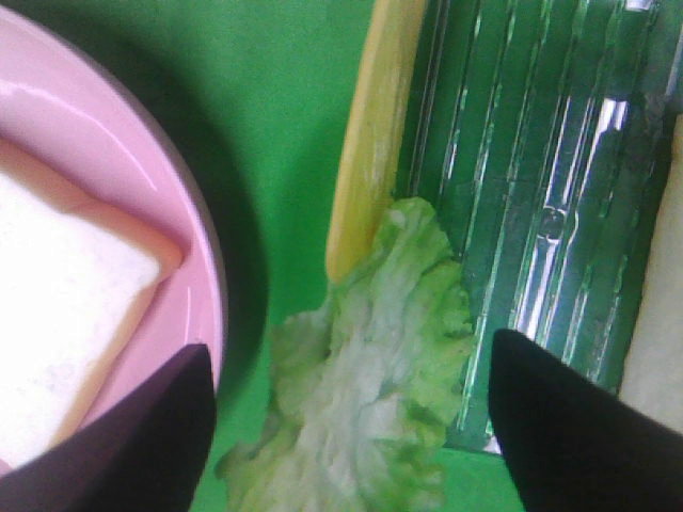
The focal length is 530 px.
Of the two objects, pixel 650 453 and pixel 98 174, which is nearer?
pixel 650 453

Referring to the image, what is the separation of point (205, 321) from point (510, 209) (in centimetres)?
11.8

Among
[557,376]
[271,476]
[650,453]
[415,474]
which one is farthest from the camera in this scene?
[415,474]

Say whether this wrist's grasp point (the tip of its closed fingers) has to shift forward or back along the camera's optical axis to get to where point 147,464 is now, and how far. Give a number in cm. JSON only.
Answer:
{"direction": "back", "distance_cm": 3.8}

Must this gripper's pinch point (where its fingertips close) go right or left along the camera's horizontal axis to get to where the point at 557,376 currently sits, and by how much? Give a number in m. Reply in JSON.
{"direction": "right", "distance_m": 0.038}

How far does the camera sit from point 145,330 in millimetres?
205

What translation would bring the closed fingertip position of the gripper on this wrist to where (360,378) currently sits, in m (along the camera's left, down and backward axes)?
(-0.005, 0.012, -0.042)

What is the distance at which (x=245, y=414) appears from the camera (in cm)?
21.8

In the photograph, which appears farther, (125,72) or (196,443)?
(125,72)

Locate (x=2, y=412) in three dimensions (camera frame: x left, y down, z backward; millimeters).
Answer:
(127, 66, -202)

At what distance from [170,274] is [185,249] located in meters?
0.01

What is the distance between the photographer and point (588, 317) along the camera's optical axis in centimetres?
19.7

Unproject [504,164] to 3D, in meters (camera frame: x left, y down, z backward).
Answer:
(-0.058, -0.025, -0.189)

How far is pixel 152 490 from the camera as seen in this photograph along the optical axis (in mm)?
84

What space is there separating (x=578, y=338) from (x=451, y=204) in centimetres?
6.9

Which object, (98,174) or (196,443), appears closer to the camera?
(196,443)

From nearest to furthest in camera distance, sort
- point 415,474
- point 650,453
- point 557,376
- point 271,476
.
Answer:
point 650,453
point 557,376
point 271,476
point 415,474

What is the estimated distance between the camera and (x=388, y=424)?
0.18 metres

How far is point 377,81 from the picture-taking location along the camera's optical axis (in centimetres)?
11.5

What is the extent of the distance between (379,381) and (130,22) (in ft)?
0.50

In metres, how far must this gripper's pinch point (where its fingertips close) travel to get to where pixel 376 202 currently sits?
0.05

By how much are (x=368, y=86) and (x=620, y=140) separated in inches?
4.52

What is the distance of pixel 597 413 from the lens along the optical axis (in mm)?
83

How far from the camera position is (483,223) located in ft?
0.64

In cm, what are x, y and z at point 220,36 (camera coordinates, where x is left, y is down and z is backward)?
(4.3, -7.0, -18.9)

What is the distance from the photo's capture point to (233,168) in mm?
198

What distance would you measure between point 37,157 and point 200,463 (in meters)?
0.14
